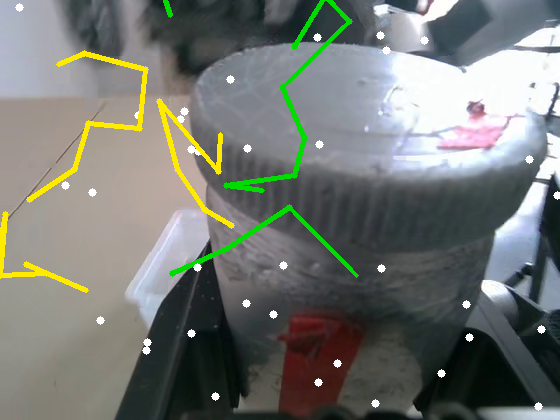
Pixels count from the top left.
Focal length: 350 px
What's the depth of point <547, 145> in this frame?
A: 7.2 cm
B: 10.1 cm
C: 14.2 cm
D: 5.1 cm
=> D
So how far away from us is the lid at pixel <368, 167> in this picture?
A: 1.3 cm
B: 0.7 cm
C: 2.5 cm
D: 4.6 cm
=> D
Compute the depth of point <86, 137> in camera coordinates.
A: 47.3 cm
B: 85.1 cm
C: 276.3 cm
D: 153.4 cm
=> A
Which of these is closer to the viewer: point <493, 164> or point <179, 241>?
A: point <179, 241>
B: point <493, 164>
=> B
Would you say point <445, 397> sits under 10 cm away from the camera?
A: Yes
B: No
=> A
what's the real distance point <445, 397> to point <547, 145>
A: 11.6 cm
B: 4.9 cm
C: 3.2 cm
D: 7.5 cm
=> B
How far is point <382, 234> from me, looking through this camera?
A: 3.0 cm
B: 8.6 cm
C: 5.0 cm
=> C
